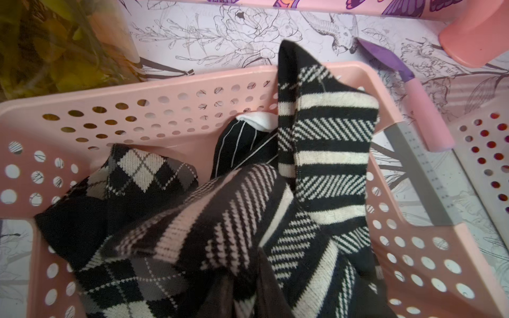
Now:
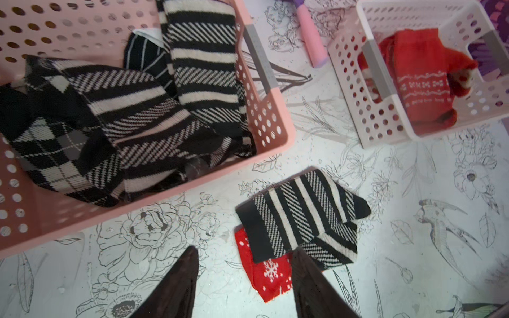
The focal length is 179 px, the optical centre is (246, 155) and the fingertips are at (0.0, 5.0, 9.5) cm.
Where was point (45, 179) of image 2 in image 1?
out of view
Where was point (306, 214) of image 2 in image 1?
out of view
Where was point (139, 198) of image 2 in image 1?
out of view
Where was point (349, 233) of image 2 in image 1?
out of view
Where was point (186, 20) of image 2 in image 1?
[319, 116]
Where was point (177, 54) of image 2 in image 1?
[304, 159]
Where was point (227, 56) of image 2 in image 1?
[358, 156]
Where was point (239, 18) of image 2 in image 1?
[384, 112]
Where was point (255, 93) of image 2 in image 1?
[393, 205]
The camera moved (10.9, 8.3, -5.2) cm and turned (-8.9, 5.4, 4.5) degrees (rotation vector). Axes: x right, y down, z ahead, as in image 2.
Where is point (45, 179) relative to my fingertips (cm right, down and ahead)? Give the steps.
Same point in image 1: out of view, so can't triangulate
Estimated depth ≈ 19.3 cm
Right of the camera ≈ -21.7 cm
Down from the camera ≈ 2.4 cm
From the fingertips = (right, down, depth) - fingertips = (-21.7, 2.4, 19.3) - (0.0, 5.0, 9.5) = (-21.7, -2.6, 9.8) cm
Would closing now pinch that exact spot? no
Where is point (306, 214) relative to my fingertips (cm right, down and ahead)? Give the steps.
Same point in image 1: out of view, so can't triangulate
Estimated depth ≈ 24.4 cm
Right of the camera ≈ 8.3 cm
Down from the camera ≈ 7.6 cm
From the fingertips = (right, down, depth) - fingertips = (8.3, 7.6, 24.4) - (0.0, 5.0, 9.5) = (8.3, 2.6, 14.9) cm
Would closing now pinch that exact spot? no
